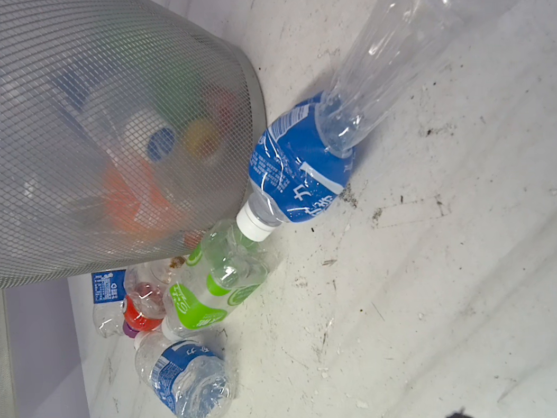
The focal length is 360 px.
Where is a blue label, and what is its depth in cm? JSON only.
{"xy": [296, 171], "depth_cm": 23.3}
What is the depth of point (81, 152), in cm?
22.1
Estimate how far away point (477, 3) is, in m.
0.20
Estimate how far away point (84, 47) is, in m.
0.21
